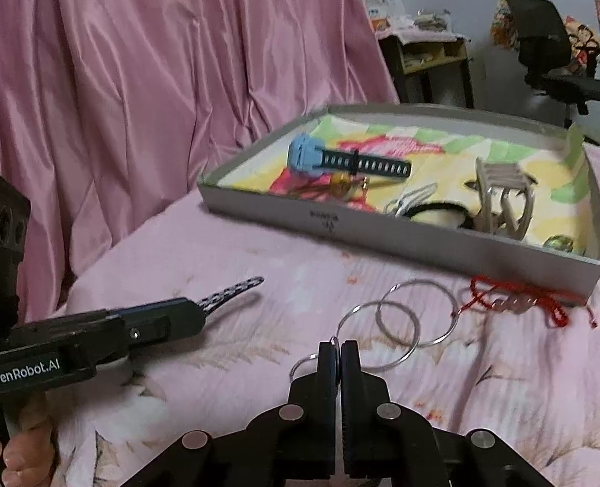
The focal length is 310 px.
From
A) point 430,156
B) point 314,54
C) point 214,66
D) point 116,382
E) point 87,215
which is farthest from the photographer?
point 314,54

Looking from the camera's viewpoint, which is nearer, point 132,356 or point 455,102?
point 132,356

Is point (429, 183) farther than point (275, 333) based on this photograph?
Yes

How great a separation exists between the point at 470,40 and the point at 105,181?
201.3cm

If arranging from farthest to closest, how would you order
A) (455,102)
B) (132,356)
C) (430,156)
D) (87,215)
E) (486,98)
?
(455,102), (486,98), (87,215), (430,156), (132,356)

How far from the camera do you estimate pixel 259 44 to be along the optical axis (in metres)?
0.804

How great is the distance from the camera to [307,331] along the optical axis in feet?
0.535

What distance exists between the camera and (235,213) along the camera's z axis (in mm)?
285

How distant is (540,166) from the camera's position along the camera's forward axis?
23.6 centimetres

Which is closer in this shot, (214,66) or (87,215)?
(87,215)

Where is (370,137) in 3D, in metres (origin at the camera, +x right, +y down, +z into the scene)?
(0.087, -0.136, 0.370)

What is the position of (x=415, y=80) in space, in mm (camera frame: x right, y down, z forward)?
(732, -1111, 1745)

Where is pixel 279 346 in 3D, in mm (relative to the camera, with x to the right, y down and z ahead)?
(-12, 54, 157)

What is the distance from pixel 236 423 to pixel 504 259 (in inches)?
6.38

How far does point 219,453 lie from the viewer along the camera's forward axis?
6.1cm

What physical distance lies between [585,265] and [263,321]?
18.2cm

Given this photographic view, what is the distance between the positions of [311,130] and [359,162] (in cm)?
19.8

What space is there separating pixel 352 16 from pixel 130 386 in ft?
3.582

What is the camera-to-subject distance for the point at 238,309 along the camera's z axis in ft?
0.602

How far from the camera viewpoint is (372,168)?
9.91 inches

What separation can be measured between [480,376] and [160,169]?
0.531 m

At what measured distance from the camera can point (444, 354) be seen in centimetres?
12.8

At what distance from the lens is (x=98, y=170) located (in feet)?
1.735
